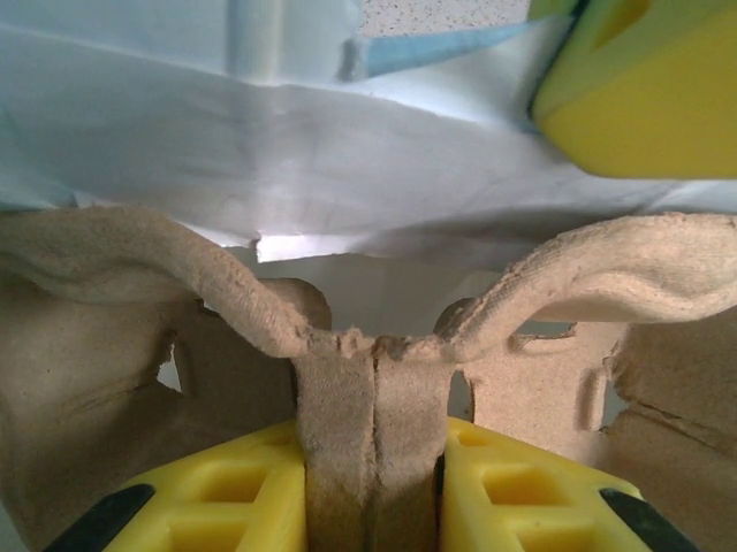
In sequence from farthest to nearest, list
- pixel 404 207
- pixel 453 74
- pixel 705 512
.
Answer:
pixel 705 512 > pixel 404 207 > pixel 453 74

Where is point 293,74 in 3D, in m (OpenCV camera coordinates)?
(-0.009, -0.024, 0.053)

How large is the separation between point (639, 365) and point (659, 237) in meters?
0.07

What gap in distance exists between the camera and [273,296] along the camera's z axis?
0.06 m

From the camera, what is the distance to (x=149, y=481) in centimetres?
6.4

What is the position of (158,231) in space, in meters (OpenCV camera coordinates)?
(-0.030, -0.006, 0.064)

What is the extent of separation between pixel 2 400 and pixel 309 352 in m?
0.07

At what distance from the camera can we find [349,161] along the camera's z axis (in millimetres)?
64

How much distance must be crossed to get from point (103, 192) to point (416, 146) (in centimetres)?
4.7

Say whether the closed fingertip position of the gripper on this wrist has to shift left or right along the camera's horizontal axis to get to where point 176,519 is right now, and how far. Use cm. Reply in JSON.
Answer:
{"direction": "left", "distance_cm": 2.6}

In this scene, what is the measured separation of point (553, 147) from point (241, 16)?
4.2 centimetres

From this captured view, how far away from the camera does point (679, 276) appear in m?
0.07

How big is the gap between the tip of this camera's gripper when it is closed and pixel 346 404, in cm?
3.2

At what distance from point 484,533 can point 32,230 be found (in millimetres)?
75

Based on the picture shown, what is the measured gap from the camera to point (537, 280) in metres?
0.06

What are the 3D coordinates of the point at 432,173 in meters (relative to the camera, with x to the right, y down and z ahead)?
(0.009, -0.015, 0.065)

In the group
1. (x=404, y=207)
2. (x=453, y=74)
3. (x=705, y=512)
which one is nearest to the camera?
(x=453, y=74)

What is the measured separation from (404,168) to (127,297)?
5.6 centimetres

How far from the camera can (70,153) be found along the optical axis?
6.1 centimetres

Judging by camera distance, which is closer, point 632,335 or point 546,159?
point 546,159

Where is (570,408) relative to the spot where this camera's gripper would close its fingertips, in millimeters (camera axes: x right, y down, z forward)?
(52, 1, 25)

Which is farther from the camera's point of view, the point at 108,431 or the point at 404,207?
the point at 108,431

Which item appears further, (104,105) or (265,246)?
(265,246)

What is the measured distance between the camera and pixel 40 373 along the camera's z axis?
0.310 ft

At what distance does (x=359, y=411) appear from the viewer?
0.215 feet

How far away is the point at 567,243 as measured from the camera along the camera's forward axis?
0.208 feet

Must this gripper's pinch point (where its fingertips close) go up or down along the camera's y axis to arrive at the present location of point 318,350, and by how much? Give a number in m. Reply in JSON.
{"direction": "up", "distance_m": 0.023}
